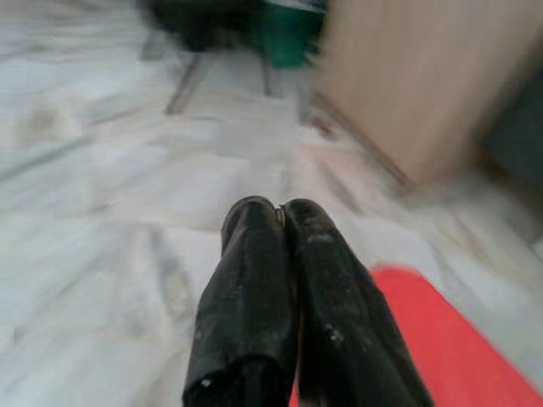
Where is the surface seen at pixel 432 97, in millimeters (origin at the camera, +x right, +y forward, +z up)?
(449, 939, 296)

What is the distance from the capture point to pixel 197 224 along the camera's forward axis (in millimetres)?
996

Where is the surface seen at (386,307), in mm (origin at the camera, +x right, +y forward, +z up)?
(22, 63, -19)

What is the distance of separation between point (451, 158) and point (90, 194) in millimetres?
1061

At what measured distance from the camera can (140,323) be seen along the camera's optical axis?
820mm

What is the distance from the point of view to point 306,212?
8.3 cm

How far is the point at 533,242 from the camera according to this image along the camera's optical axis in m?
1.055

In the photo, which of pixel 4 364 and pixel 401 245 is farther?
pixel 401 245

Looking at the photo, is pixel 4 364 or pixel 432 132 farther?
pixel 432 132

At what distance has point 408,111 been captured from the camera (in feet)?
3.378

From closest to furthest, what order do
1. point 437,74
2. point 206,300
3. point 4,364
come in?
point 206,300
point 4,364
point 437,74

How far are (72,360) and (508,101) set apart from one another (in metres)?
1.250

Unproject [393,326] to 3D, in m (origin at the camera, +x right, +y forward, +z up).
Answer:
(0.022, 0.062, -0.022)

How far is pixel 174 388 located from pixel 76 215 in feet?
1.846

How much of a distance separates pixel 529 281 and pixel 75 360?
1.207 m

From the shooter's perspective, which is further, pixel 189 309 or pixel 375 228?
pixel 375 228

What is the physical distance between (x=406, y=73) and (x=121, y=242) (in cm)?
95.0

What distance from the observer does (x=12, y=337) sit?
79.3cm

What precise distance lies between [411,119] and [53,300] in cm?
110.4

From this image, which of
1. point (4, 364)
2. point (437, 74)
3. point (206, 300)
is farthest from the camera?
point (437, 74)

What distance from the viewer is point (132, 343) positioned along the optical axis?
2.599ft

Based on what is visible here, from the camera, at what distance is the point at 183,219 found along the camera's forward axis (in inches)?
39.46

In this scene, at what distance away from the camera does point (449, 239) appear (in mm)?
1035
